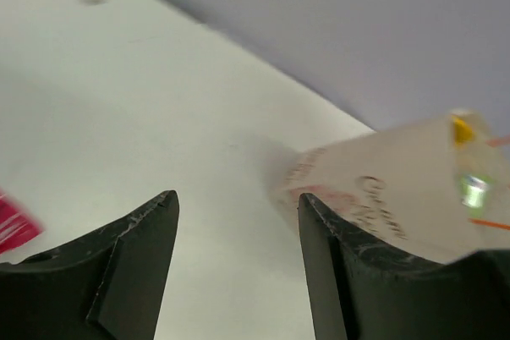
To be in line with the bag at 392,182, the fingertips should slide 0.15 m to the right.
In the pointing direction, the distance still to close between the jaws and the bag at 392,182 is 0.12 m.
